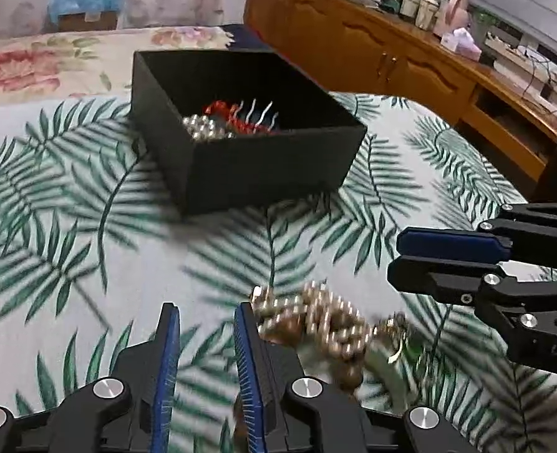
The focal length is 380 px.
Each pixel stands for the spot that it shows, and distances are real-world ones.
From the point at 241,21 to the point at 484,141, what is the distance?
5.358 ft

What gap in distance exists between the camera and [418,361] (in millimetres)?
198

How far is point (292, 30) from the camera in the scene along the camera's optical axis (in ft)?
6.017

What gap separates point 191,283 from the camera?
0.630 ft

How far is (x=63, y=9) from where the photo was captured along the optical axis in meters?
1.426

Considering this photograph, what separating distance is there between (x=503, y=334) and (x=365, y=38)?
1632 millimetres

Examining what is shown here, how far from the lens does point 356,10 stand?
4.896ft

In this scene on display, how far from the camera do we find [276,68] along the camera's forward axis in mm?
313

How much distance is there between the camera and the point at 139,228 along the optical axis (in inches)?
8.17

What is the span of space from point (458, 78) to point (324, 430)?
1442 mm

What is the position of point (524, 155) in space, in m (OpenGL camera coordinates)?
(0.843, 0.225, -1.086)

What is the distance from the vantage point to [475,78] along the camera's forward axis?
3.818 ft

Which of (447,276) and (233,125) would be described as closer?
(447,276)

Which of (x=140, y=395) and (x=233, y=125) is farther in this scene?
(x=233, y=125)

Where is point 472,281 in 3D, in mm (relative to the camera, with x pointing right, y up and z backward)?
(86, -24, -153)

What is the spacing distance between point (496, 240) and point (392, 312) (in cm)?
7.7

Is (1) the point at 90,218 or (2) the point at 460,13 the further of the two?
(2) the point at 460,13

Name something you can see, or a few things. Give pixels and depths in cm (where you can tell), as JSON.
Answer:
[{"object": "black open box", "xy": [252, 168], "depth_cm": 22.0}, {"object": "red bead bracelet", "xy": [227, 109]}, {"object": "pearl string", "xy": [203, 126]}, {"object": "wooden cabinet", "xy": [363, 45], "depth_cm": 151.4}]
